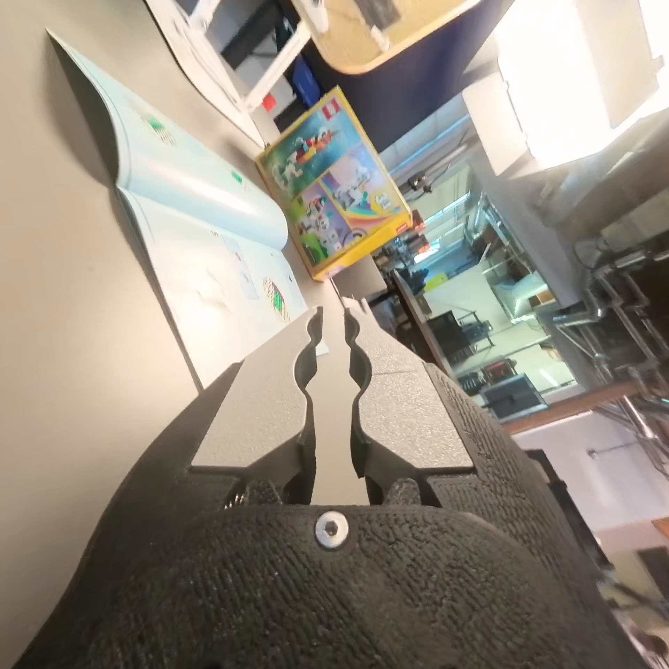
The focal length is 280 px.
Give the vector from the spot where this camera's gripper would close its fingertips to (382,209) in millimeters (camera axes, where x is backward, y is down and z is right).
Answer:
(-178, -133, 56)

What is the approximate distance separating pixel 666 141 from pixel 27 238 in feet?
13.11

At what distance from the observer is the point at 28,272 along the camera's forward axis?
4.09 inches

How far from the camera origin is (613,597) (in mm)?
4272

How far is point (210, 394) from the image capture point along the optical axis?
0.274 ft

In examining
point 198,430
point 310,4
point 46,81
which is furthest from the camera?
point 310,4

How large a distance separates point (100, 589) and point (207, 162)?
0.26 metres

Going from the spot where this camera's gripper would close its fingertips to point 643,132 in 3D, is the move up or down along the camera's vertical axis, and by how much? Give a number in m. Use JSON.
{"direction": "up", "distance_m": 1.532}

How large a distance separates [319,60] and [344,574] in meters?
1.88

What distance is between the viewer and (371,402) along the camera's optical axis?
0.264ft

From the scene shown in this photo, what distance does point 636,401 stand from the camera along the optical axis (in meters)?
4.10

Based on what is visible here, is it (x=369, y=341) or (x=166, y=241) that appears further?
(x=166, y=241)

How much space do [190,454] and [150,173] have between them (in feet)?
0.59

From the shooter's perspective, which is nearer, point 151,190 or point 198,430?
point 198,430

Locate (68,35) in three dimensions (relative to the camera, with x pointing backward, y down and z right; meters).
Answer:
(-0.186, -0.198, -0.177)

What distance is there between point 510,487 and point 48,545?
12.0 centimetres

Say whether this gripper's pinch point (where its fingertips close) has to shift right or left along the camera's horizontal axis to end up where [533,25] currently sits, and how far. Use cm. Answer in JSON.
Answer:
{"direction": "right", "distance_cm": 27.2}

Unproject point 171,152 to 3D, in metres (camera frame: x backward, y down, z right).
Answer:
(-0.186, -0.121, -0.108)

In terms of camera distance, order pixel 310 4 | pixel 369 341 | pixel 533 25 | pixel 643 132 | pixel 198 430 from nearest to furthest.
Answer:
pixel 198 430 → pixel 369 341 → pixel 310 4 → pixel 533 25 → pixel 643 132

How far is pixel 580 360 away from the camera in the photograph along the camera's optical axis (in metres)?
4.89

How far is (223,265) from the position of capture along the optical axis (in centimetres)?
20.8

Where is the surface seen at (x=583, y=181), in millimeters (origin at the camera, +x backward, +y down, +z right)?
(-2993, -1629, 2654)

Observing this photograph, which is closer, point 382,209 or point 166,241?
point 166,241

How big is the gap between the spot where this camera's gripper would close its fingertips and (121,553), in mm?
122

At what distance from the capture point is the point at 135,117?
6.79 inches

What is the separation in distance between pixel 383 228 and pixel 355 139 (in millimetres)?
115

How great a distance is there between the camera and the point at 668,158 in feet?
7.84
